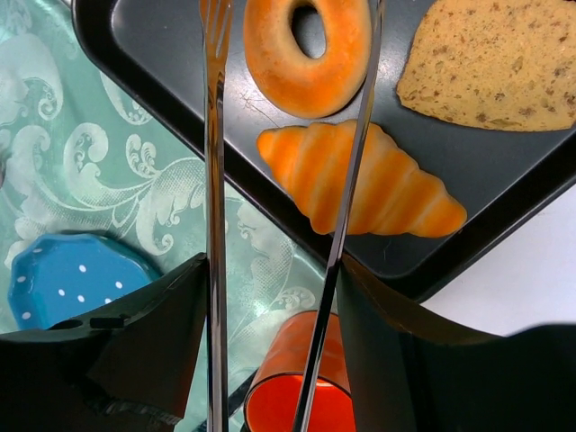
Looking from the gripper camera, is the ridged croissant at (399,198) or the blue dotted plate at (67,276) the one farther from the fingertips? blue dotted plate
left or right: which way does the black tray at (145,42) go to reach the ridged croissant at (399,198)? right
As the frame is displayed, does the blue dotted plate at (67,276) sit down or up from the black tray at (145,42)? down
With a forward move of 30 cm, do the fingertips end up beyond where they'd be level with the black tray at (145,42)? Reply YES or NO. YES
